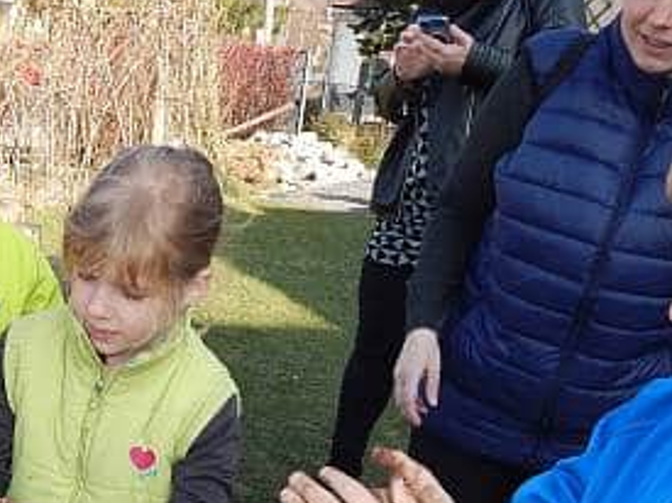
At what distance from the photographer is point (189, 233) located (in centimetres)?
173

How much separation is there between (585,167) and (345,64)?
30572 millimetres

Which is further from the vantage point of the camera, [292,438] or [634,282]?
[292,438]

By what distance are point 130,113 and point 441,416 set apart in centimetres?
861

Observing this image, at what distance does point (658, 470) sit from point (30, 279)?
1294mm

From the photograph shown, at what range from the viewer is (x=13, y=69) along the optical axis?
9.91 meters

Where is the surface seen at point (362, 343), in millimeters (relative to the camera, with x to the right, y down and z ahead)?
(90, 320, 3495)

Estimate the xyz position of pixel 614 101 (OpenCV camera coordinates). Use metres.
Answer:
(0.56, -0.30, 2.16)

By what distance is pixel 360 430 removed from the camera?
3623mm

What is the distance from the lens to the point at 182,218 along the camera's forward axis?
1.72 metres

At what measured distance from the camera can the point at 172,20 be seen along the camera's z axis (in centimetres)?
1038

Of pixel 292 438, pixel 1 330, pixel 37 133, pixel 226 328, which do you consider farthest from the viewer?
pixel 37 133

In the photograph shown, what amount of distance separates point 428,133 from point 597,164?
118 centimetres

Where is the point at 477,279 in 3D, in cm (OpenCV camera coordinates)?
(33, 7, 245)

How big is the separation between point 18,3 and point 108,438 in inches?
376

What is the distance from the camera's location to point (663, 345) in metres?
2.21

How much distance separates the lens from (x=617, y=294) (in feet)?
6.97

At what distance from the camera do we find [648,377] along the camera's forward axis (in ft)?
7.27

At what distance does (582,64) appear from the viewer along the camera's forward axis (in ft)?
7.31

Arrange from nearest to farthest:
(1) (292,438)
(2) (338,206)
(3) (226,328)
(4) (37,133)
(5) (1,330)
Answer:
(5) (1,330) → (1) (292,438) → (3) (226,328) → (4) (37,133) → (2) (338,206)

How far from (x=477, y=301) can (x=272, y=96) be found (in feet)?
60.5

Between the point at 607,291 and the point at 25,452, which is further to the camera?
the point at 607,291
